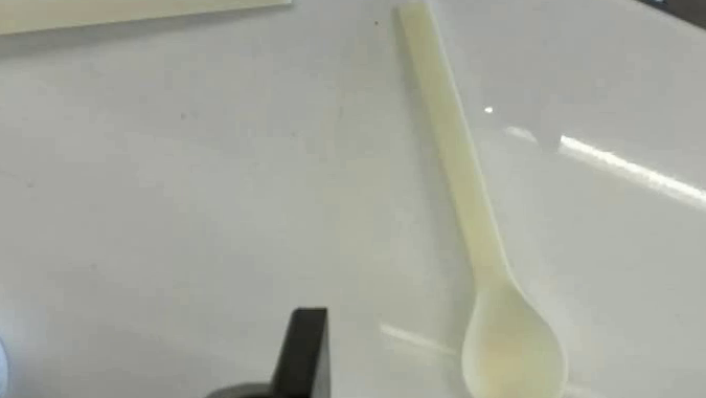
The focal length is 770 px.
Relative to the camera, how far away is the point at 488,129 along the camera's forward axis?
9.72 inches

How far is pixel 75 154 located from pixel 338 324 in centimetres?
10.3

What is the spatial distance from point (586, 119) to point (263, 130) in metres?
0.10

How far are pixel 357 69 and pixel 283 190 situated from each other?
4.6 centimetres

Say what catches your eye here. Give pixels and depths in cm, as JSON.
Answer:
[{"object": "white counter", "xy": [190, 198], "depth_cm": 25.6}]

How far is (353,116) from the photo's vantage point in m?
0.25

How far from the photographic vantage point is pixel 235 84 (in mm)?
245

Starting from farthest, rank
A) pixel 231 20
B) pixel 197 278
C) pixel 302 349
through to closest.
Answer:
pixel 197 278 > pixel 231 20 > pixel 302 349

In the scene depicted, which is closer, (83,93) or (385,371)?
(83,93)

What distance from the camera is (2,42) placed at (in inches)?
9.52

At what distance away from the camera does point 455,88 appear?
24.3 cm

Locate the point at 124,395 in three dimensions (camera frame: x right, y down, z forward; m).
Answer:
(-0.082, 0.071, 0.280)

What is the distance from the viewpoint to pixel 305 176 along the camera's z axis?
253 millimetres

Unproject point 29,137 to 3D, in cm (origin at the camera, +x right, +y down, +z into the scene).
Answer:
(-10.2, -1.9, 25.1)

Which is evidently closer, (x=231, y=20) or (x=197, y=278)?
(x=231, y=20)

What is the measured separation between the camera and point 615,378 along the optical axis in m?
0.27

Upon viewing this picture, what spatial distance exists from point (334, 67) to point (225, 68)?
0.03 m

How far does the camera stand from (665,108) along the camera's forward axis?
242 millimetres
